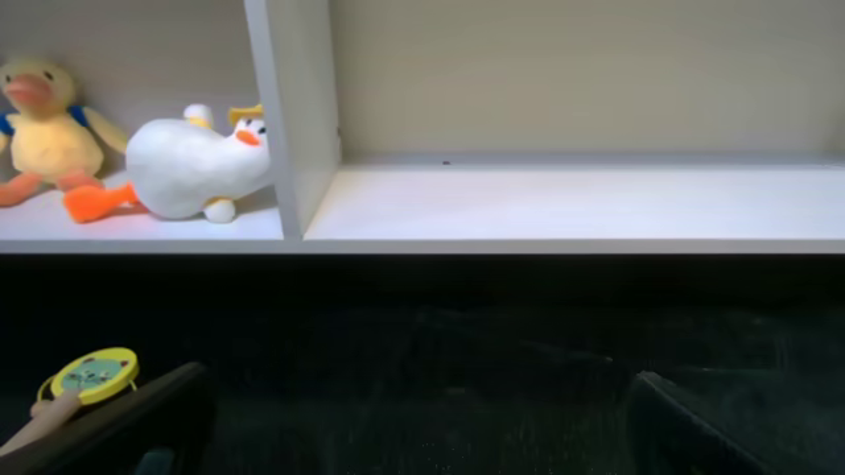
**Question:** Which way, right or left, should a helper shove the yellow duck, as seen by the camera, so the gap between it and the gripper shrinks?
**Answer:** Right.

**Question:** For the yellow duck to be kept by the crop, which half of the frame should be trimmed off, left or right?
**Answer:** Right.

